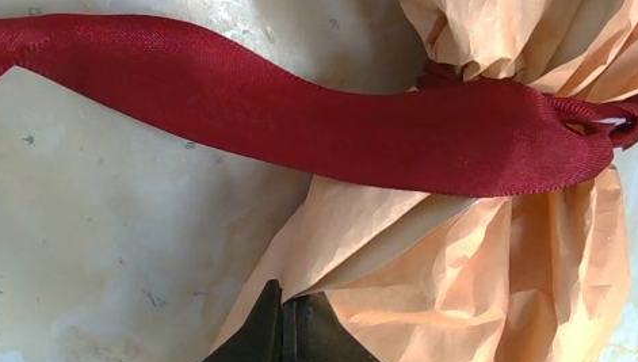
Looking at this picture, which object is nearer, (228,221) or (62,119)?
(62,119)

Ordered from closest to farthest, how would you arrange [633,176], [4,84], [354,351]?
[354,351] → [4,84] → [633,176]

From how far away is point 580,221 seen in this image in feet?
0.48

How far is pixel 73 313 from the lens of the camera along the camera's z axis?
136mm

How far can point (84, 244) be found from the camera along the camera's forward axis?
134mm

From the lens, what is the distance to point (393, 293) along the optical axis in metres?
0.14

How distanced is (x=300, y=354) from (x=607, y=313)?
0.321 ft

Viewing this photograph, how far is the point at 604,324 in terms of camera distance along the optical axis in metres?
0.15

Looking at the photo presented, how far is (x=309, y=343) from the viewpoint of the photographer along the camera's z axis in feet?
0.32

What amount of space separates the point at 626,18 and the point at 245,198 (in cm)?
9.4

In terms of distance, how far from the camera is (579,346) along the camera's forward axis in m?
0.15

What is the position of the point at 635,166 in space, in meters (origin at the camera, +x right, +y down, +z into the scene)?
(0.123, -0.005, 0.232)

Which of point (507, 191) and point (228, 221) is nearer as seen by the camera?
point (507, 191)

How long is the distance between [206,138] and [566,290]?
95 millimetres

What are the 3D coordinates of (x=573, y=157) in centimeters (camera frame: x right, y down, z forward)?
(5.3, -0.5, 12.6)

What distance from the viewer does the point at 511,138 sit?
0.12 metres

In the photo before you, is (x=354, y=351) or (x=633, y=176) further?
(x=633, y=176)

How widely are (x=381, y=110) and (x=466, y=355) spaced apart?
69 mm

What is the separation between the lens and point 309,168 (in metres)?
0.13

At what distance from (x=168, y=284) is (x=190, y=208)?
0.02 m

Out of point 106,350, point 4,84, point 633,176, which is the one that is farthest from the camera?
point 633,176

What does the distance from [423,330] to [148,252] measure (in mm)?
71

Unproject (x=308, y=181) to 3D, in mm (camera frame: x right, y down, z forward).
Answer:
(-3, 0, 159)
